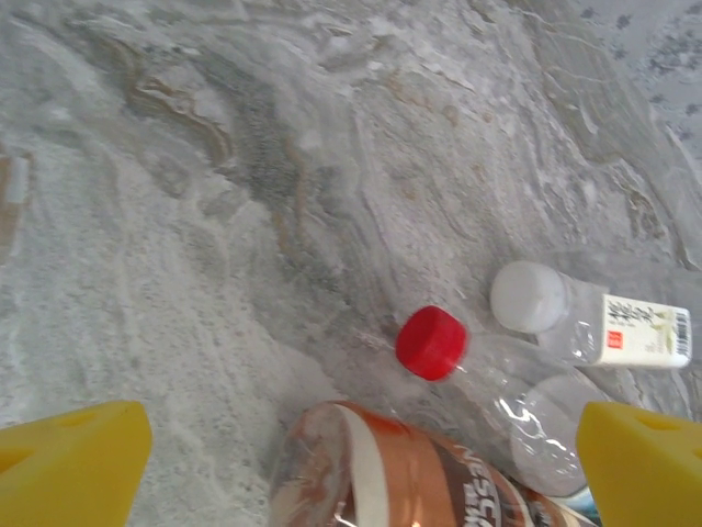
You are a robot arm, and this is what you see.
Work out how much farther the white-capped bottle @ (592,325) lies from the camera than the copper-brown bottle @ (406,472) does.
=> About 8.7 cm
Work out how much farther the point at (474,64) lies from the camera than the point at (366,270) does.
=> About 8.2 cm
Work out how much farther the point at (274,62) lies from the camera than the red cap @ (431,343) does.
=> About 4.9 cm
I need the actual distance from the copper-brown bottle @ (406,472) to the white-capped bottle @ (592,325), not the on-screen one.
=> About 14.8 cm
